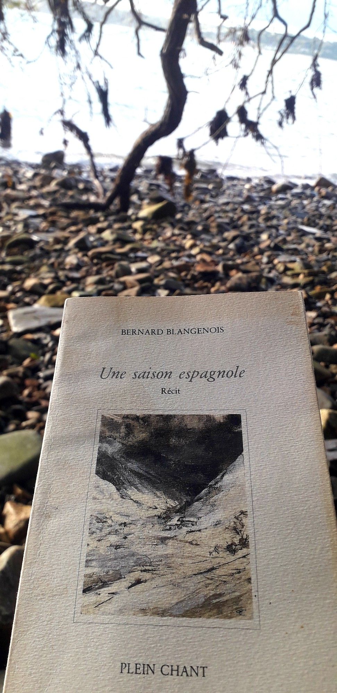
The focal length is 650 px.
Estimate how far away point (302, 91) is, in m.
1.404
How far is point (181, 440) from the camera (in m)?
0.695
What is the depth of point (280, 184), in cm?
152.6
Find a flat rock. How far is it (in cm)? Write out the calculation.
Pixel: (33, 317)
Opposite edges: (8, 321), (62, 314)
Apparent size = sqrt((62 - 8)**2 + (321 - 314)**2) = 54 px
Actual size ~ 10.5 cm
Distance from the camera = focal length * actual size / apparent size = 650 * 10.5 / 54 = 126.4 cm
